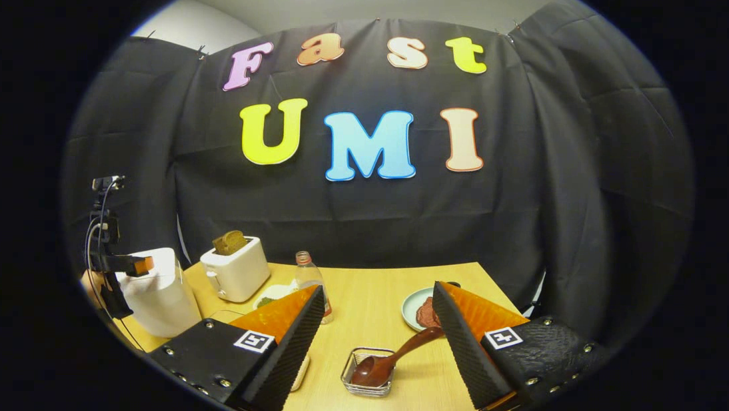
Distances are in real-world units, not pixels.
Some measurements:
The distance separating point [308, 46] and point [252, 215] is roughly 94.8 centimetres.
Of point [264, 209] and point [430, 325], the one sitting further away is point [264, 209].
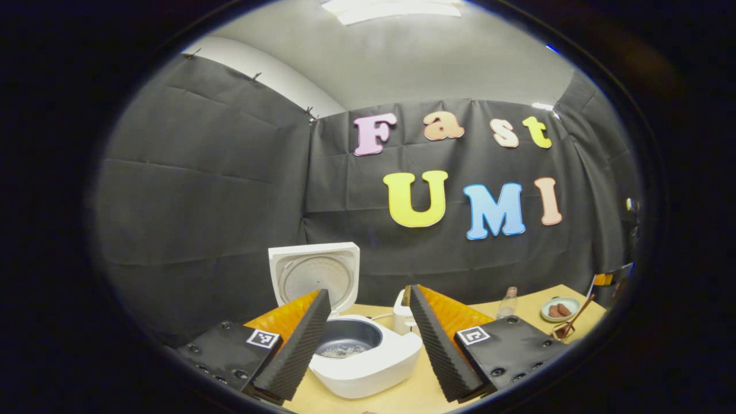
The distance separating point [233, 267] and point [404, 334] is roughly 80.8 centimetres.
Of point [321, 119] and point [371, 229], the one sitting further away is point [321, 119].
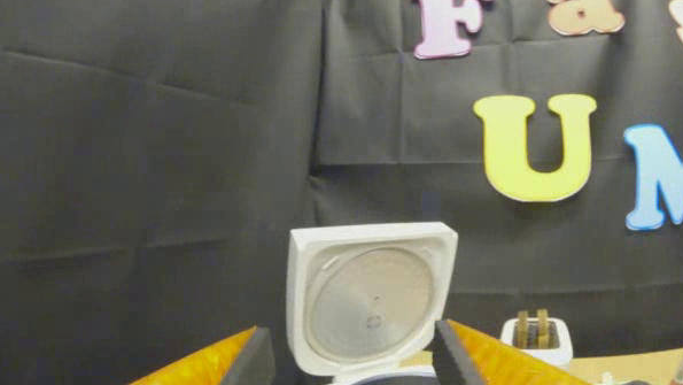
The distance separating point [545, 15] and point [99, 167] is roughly 133.0 centimetres.
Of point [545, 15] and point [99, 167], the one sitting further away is point [545, 15].
